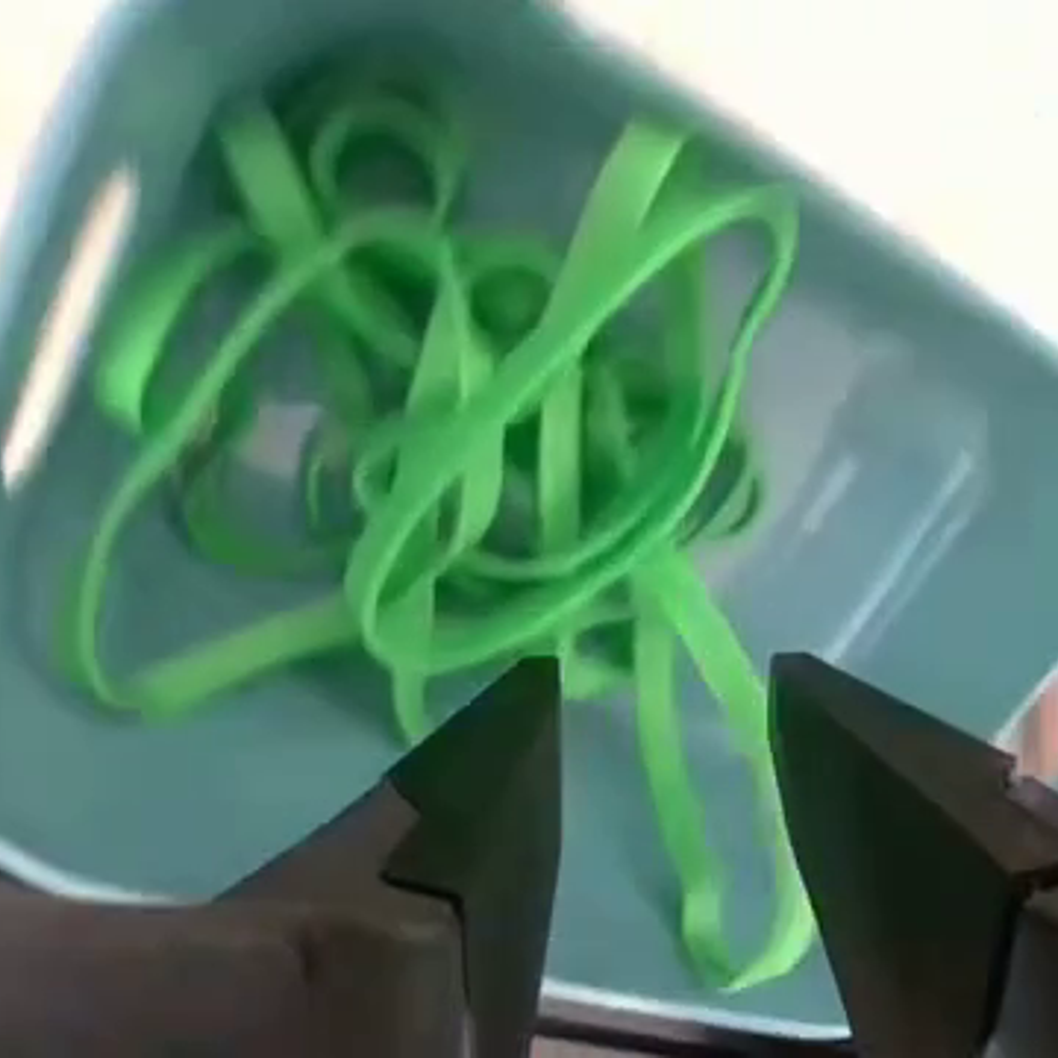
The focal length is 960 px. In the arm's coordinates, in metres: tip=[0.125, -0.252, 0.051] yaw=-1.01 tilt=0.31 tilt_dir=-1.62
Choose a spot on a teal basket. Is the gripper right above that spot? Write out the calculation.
Teal basket: at (1012, 518)
Spot straight below the gripper: (579, 549)
Gap right in the image ≈ 0.079 m
Gap up in the image ≈ -0.010 m (measured parallel to the ground, though from here the point appears above the landing spot)
Image right, in the arm's axes = (cos(yaw), sin(yaw)) = (cos(-1.01), sin(-1.01)) = (0.532, -0.847)
Image up, in the arm's axes = (-sin(yaw), cos(yaw)) = (0.847, 0.532)
Move = gap right · image right + gap up · image up = 0.079 · (0.532, -0.847) + (-0.010) · (0.847, 0.532) = (0.034, -0.072) m
New position = tip + move = (0.125, -0.252) + (0.034, -0.072) = (0.159, -0.324) m
Length of the move = √(0.034² + (-0.072)²) = 0.080 m
Lined up (within 0.02 m)? 0.080 ≥ 0.02, so no
